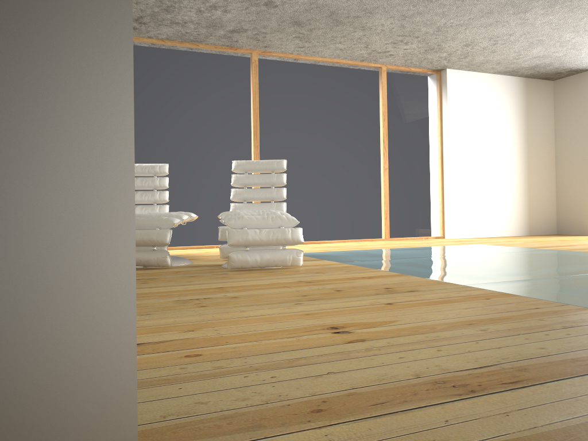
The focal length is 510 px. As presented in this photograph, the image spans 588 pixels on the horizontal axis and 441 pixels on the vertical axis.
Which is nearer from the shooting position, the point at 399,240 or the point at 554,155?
the point at 399,240

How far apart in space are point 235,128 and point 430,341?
498 centimetres

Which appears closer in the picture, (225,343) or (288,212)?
(225,343)

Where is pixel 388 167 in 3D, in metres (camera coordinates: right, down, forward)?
(1.32, -0.53, 7.09)

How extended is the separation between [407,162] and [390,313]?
17.7 feet

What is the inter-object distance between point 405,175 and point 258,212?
362 centimetres

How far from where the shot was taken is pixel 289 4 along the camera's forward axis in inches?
196

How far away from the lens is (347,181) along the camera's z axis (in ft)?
22.4

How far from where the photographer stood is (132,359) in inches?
20.3

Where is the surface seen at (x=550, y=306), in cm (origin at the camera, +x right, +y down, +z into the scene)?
(108, 43, 214)

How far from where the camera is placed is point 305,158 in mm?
6611

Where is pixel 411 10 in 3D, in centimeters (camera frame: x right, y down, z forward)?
(119, -198, 518)

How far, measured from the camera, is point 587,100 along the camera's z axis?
7.59 m

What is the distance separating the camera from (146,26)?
5.48 m

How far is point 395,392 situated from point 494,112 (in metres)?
7.29

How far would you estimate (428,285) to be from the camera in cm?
280

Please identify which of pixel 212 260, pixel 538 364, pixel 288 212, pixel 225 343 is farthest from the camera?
pixel 288 212

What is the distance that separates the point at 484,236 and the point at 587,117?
236 cm

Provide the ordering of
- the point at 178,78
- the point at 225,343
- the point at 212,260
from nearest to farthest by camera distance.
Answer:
the point at 225,343 < the point at 212,260 < the point at 178,78

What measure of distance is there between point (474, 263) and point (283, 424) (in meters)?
3.25

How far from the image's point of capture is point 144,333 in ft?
5.82

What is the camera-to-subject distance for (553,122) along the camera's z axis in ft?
26.6

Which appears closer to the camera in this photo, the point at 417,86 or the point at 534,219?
the point at 417,86
